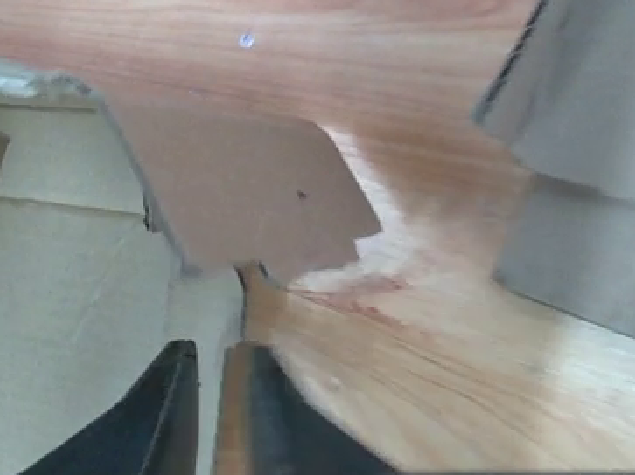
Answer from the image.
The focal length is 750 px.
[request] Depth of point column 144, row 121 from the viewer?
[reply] Looks like 0.099 m.
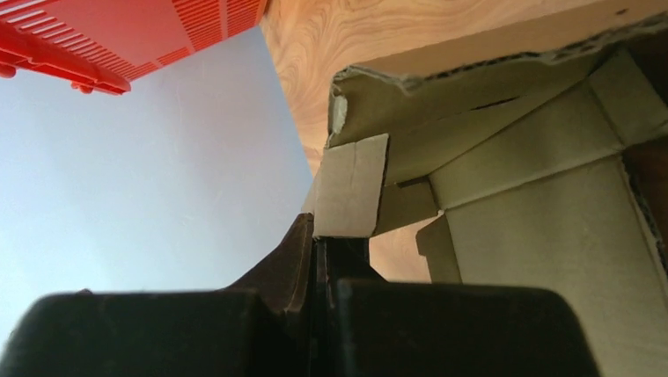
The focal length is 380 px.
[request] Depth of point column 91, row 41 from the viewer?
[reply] Looks like 0.314 m.
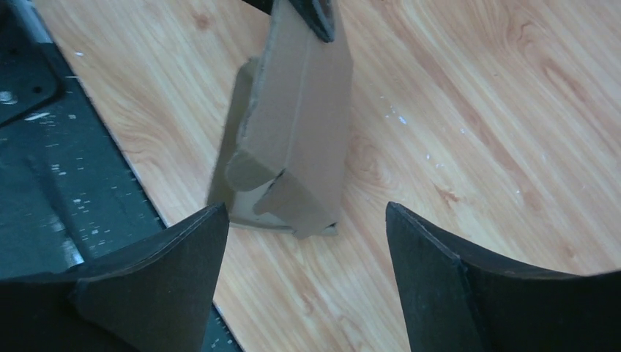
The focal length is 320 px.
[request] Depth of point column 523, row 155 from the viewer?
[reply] Looks like 0.272 m.
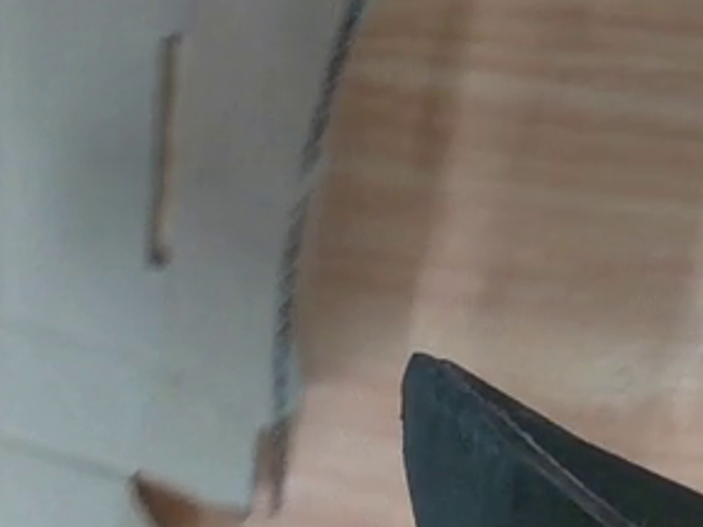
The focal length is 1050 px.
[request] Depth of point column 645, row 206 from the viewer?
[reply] Looks like 0.164 m.
